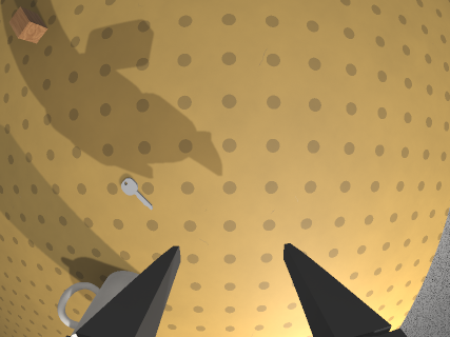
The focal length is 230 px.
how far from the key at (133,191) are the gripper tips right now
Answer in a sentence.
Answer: It's 152 mm.
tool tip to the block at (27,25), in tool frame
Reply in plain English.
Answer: About 233 mm to the left, 219 mm up and 57 mm forward.
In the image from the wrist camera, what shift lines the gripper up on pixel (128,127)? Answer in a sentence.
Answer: Translate 108 mm to the left and 83 mm up.
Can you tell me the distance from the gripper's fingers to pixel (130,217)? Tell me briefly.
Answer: 163 mm from the fingertips.
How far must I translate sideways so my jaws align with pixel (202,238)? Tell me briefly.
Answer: Should be 32 mm to the left.
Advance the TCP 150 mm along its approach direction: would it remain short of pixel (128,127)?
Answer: no
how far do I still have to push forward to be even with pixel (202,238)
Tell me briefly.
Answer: 116 mm more.
